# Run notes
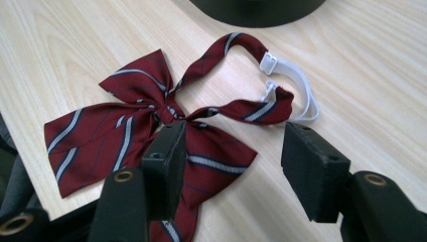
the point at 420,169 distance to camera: 6 in.
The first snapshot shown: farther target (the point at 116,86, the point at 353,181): The point at 116,86.
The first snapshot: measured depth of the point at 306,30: 8 in.
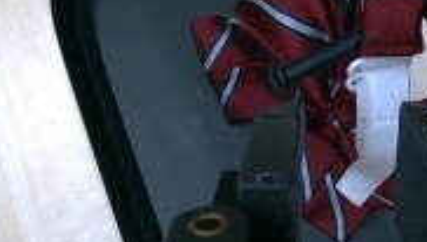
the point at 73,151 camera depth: 12 in.
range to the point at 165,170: 12 in.
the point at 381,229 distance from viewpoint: 11 in.
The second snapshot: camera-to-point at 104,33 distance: 12 in.
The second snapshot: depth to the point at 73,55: 12 in.
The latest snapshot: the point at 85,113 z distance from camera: 12 in.
